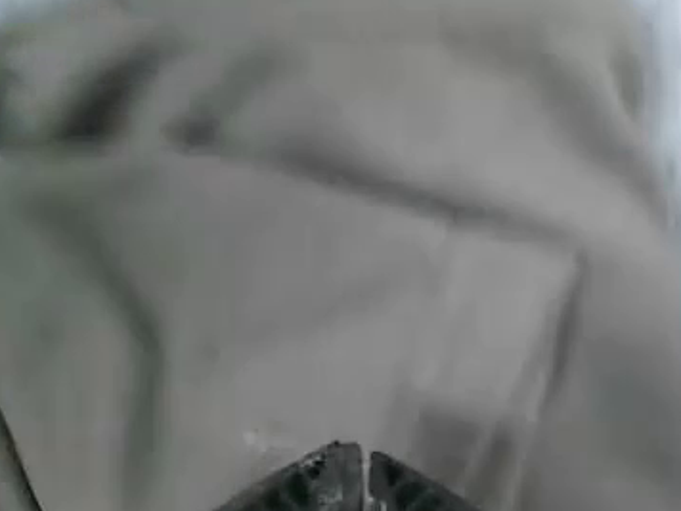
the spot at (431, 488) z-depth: 4.6 inches.
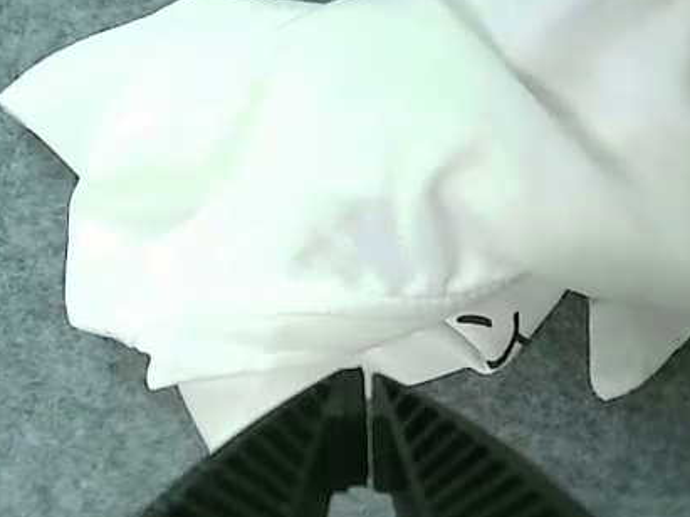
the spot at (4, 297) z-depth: 10.4 inches.
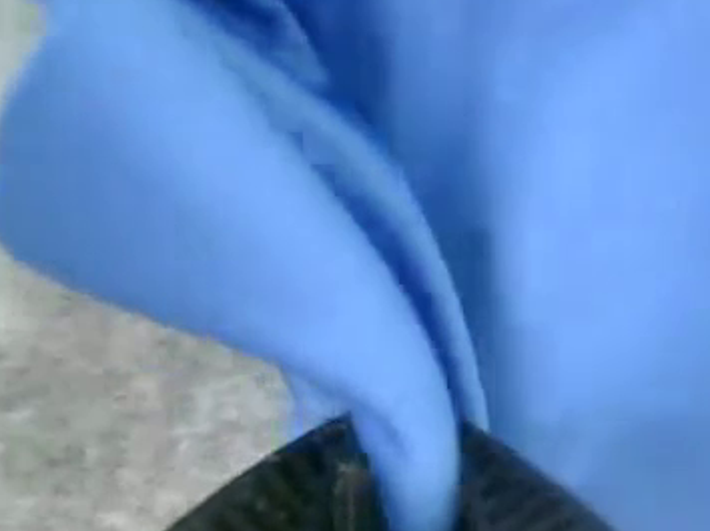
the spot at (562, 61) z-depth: 4.9 inches.
